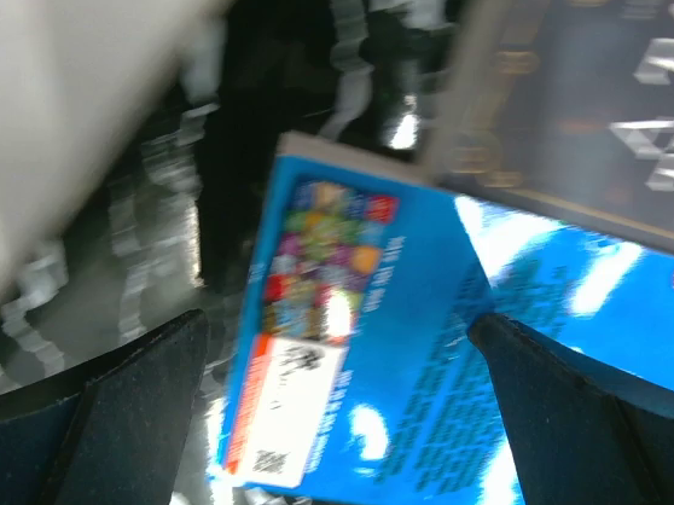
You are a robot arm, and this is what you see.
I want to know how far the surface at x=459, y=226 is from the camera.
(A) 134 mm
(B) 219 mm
(A)
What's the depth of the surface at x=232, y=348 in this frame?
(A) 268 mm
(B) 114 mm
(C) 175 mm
(C)
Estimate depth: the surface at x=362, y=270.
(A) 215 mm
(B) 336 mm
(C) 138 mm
(C)
